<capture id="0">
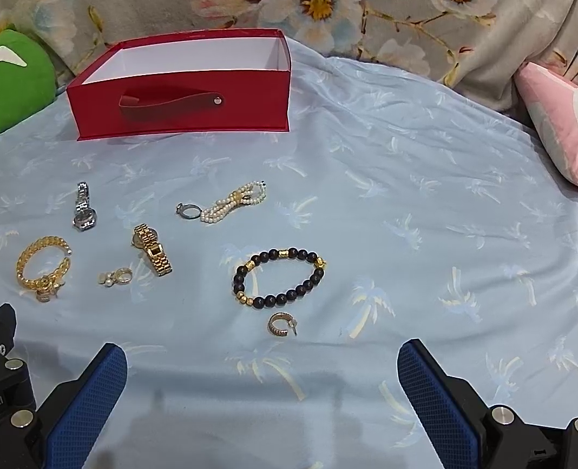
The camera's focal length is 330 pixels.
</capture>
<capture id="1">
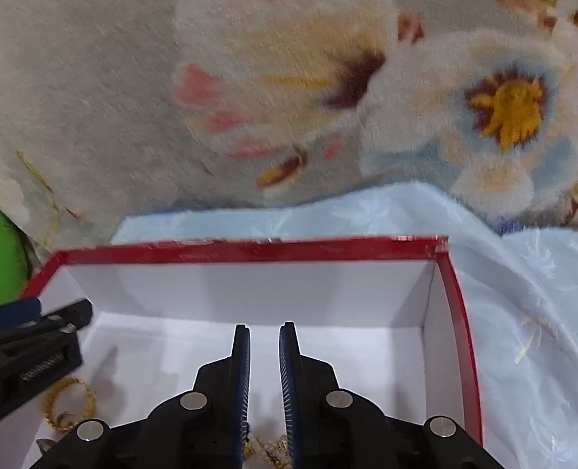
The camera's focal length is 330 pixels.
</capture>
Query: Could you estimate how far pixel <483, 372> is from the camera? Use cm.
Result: It's about 18.4 centimeters away.
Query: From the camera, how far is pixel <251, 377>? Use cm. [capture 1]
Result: Pixel <251, 377> sits about 23.0 centimeters away.
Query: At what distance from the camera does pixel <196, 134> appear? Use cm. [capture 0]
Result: The camera is 44.1 centimeters from pixel <196, 134>.
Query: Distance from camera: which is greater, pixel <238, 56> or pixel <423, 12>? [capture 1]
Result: Pixel <238, 56> is further away.
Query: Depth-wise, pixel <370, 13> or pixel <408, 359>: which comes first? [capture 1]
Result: It's pixel <370, 13>.
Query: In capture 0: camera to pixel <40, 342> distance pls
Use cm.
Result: That's 18.3 centimeters.
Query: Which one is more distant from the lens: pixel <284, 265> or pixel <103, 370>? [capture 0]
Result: My answer is pixel <284, 265>.
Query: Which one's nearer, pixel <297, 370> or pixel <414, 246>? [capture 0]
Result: pixel <297, 370>
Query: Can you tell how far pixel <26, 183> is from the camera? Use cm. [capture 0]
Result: 33.6 centimeters.
